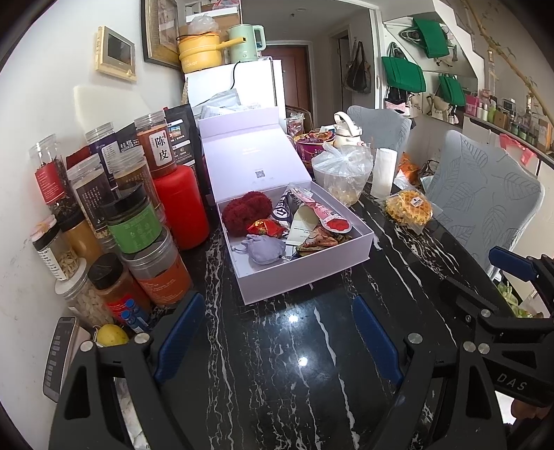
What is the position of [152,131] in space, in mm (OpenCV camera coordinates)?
(-206, -158, 291)

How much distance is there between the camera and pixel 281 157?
50.6 cm

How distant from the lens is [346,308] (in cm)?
27.4

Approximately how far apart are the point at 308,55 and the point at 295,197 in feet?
12.764

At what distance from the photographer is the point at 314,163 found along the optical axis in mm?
489

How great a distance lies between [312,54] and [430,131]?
250.9cm

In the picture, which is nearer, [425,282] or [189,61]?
[425,282]

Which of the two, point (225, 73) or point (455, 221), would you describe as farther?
point (225, 73)

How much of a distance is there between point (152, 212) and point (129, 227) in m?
0.041

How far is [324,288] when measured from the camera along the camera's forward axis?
1.013ft

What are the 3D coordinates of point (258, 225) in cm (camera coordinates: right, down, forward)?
(-3.4, 0.0, 38.7)

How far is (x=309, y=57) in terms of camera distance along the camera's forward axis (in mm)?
2918

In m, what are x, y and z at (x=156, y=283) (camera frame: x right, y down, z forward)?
(-0.168, 0.080, 0.257)

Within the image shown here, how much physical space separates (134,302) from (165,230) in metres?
0.112

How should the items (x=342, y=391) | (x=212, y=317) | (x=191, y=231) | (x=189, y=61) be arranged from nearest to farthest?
(x=342, y=391)
(x=212, y=317)
(x=191, y=231)
(x=189, y=61)

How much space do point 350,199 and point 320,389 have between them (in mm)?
391

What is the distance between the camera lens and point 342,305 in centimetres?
27.9

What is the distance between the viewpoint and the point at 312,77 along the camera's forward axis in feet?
10.250

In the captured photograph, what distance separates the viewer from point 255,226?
1.276 ft

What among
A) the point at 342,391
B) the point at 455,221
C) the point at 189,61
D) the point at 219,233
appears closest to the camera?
the point at 342,391

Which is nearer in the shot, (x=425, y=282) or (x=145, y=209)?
(x=145, y=209)

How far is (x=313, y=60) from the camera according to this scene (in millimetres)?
2928

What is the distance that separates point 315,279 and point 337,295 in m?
0.044
